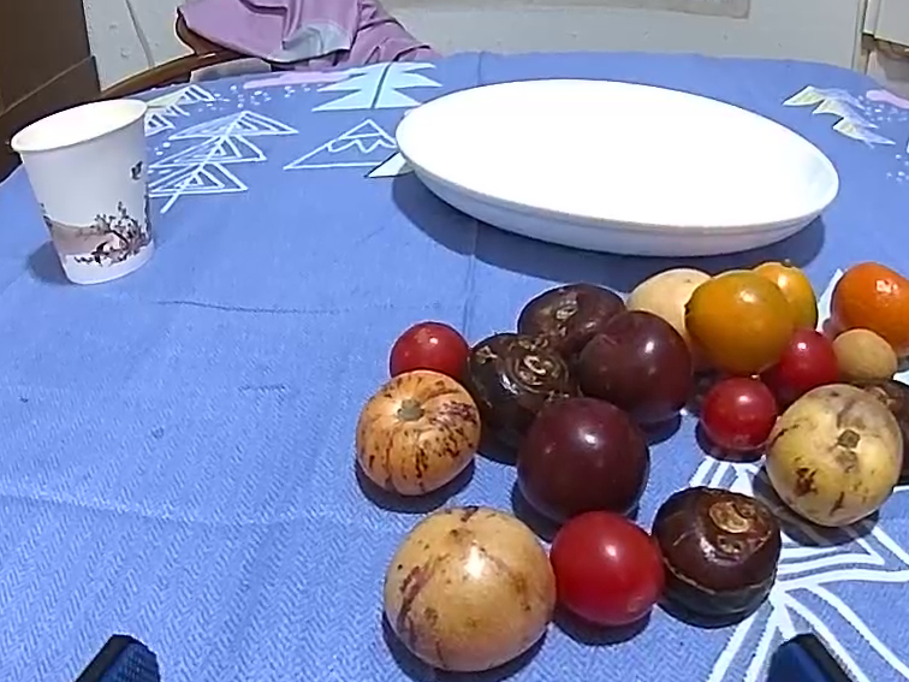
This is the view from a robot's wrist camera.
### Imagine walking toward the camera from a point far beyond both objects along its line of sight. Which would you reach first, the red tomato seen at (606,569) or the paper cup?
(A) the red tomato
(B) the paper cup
B

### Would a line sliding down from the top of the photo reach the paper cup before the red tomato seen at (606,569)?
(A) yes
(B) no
A

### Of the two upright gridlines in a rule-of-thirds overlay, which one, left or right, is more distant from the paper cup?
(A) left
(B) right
B

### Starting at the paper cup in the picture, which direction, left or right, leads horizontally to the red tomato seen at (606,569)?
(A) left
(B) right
B

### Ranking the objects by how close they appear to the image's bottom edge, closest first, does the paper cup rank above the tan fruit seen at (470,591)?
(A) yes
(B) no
B

